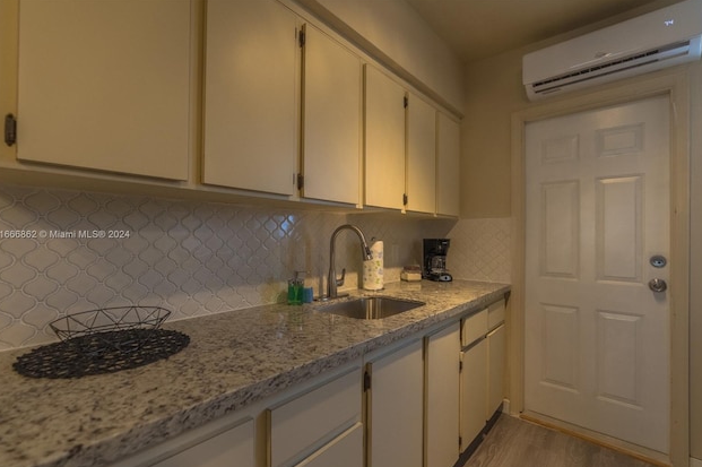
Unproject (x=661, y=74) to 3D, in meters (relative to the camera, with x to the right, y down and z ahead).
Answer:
(1.75, -0.90, 1.82)

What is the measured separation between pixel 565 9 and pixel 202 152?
225 cm

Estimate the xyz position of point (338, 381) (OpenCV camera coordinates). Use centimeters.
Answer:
(-4, 44, 94)

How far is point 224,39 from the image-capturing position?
3.28 ft

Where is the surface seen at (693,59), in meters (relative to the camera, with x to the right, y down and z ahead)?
(1.82, -0.93, 1.72)

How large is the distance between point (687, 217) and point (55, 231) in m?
2.80

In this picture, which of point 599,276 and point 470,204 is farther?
point 470,204

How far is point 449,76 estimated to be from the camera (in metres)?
2.29

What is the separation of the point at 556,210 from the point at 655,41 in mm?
999

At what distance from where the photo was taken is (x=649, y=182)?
186 centimetres

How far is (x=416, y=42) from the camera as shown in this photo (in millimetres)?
1901

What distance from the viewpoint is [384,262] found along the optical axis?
225 centimetres

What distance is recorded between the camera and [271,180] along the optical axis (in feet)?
3.74

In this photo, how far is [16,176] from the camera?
2.58 feet

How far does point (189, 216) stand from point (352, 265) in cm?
101

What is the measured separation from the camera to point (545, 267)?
7.26 ft

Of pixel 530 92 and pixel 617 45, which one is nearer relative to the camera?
pixel 617 45

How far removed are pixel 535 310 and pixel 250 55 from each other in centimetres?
230

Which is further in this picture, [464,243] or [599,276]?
[464,243]

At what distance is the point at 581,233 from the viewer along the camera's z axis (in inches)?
81.7

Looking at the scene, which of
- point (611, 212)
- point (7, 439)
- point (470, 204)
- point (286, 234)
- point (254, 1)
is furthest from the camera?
point (470, 204)

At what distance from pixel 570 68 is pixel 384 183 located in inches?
54.5

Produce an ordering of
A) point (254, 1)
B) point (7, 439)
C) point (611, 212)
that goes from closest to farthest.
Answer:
point (7, 439), point (254, 1), point (611, 212)
